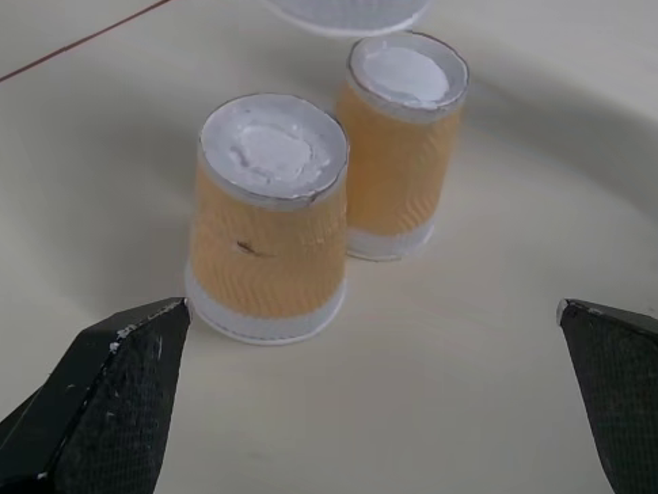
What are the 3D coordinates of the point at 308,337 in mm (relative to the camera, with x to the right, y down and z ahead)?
(-9, 41, 243)

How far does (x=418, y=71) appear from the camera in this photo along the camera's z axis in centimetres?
23.0

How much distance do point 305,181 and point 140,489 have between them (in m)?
0.129

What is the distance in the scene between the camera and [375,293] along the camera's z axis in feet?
0.855

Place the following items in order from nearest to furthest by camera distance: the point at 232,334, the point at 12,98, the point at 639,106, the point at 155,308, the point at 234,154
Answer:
the point at 155,308 → the point at 234,154 → the point at 232,334 → the point at 12,98 → the point at 639,106

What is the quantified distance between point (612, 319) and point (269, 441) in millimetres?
160

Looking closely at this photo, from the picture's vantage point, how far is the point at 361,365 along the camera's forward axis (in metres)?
0.239

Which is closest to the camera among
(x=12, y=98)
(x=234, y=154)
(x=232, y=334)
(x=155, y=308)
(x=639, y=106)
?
(x=155, y=308)

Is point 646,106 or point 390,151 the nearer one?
point 390,151

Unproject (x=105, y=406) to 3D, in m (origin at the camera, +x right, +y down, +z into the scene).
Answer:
(-0.028, 0.020, 0.065)

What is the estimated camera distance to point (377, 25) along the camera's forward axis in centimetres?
18.5

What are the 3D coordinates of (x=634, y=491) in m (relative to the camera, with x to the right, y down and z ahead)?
(0.045, 0.036, 0.077)

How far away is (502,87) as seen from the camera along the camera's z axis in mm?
374

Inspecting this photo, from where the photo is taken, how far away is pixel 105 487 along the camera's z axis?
0.064m

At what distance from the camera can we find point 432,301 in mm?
263

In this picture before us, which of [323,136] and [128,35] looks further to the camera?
[128,35]

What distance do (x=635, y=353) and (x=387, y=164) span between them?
16.3 cm

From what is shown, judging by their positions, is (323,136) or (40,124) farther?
(40,124)

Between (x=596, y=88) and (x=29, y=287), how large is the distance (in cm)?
38.4

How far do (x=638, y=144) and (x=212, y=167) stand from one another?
306 mm

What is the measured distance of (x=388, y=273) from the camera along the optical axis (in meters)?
0.268

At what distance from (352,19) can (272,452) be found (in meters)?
0.164

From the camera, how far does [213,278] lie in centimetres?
21.6
